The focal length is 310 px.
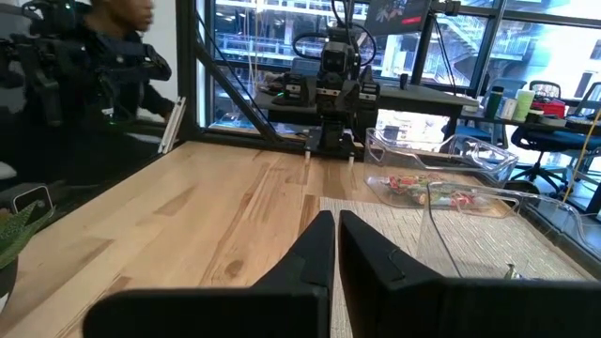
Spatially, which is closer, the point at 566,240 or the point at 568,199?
the point at 566,240

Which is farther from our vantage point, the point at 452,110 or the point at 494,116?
the point at 494,116

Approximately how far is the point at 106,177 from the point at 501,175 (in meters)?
0.801

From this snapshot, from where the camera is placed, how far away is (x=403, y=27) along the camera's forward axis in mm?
1071

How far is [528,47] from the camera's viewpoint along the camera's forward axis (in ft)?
10.316

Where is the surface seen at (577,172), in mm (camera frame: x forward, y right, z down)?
(3149, 2825, 30)

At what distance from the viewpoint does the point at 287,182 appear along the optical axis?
59.8 cm

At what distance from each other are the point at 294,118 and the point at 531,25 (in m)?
3.560

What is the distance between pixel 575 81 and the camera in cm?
311.2

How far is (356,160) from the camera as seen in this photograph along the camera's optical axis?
770 millimetres

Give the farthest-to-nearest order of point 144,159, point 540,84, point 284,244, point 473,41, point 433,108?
1. point 473,41
2. point 540,84
3. point 433,108
4. point 144,159
5. point 284,244

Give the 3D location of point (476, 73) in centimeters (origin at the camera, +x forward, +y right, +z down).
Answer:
(331.1, 185.4, -104.6)

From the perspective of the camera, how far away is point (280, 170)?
658 millimetres

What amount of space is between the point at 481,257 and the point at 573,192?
11.837 ft

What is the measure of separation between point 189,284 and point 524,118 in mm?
2669

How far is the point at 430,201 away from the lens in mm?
557

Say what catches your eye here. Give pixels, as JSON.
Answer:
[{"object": "person", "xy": [94, 76]}]

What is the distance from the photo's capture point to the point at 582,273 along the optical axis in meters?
0.413
